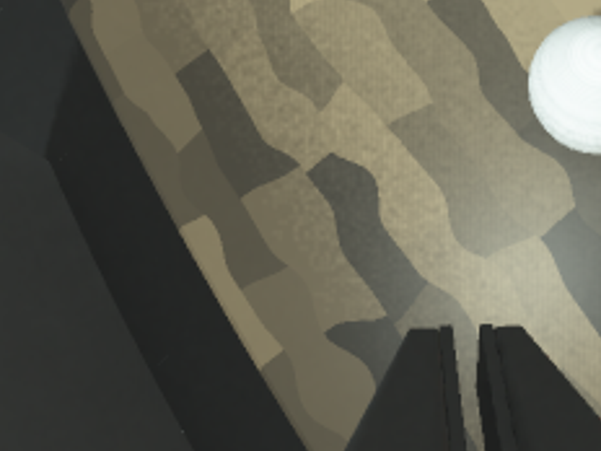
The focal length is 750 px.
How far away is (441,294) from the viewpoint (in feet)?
0.711

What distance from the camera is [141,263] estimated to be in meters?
1.074

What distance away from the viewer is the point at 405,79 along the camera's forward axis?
23.8 cm

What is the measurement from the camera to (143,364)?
102.2 centimetres

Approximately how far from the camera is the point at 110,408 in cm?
84.4

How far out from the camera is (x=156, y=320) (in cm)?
104.3

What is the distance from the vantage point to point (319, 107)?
0.244 m

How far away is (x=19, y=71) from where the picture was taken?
1248mm

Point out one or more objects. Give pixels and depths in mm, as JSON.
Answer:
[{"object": "ball", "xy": [597, 84], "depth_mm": 181}]
